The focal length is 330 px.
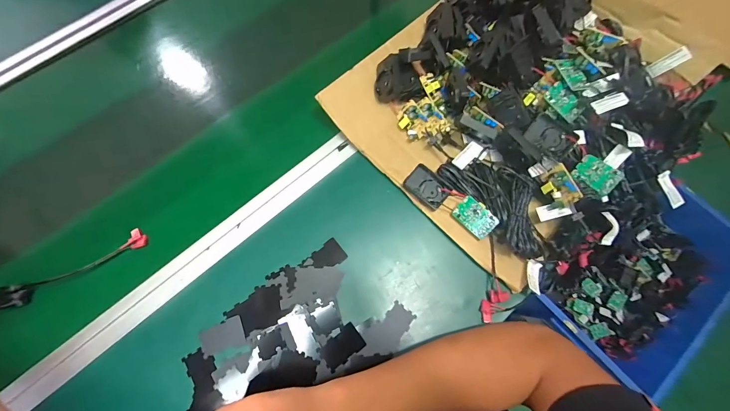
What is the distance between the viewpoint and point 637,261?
36.56 inches

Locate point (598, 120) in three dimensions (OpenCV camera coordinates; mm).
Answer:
(307, -111, 438)

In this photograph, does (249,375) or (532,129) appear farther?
(532,129)

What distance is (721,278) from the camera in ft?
2.92

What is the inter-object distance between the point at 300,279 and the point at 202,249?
139mm

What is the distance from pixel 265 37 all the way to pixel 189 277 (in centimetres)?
57.9

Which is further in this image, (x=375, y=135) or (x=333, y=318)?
(x=375, y=135)

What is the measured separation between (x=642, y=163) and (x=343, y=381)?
44.8 centimetres

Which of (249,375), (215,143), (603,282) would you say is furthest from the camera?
(603,282)

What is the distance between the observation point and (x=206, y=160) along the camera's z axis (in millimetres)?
523

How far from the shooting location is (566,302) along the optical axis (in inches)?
37.27

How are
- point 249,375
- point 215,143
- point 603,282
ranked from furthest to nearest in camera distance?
point 603,282 → point 215,143 → point 249,375

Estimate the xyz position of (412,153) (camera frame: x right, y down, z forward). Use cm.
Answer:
(6.8, -7.5, 48.4)

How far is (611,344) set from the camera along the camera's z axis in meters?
0.90

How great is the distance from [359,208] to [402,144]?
0.383ft

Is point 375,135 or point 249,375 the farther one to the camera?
point 375,135

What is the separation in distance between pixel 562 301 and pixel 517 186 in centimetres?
68.5

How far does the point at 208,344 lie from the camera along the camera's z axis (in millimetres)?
404

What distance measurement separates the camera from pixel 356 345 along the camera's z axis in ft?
1.34

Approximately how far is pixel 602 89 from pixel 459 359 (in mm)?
408

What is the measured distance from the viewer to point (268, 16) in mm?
735

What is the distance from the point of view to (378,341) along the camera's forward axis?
0.41m

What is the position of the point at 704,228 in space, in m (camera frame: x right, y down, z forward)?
(0.893, 0.061, 0.877)
